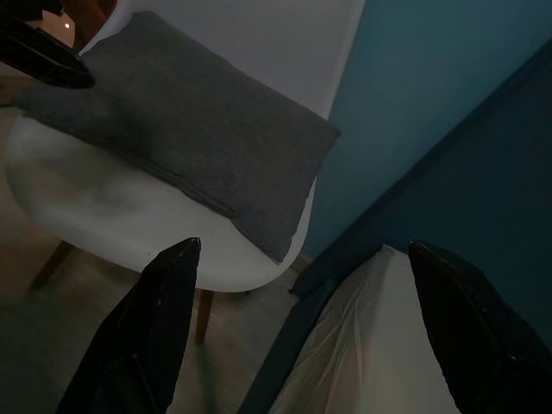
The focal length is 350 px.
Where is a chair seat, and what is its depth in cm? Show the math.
Location: (89, 197)
Edge pixels: (8, 178), (300, 247)
Size in pixels = sqrt((300 - 8)**2 + (247 - 178)**2) = 300 px
Real size ~ 41.1 cm
Distance = focal length * real size / size in pixels = 350 * 41.1 / 300 = 48.0 cm
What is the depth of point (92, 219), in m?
0.47
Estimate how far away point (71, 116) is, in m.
0.46
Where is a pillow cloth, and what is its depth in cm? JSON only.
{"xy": [169, 107], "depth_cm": 47.5}
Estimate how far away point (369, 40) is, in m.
0.64
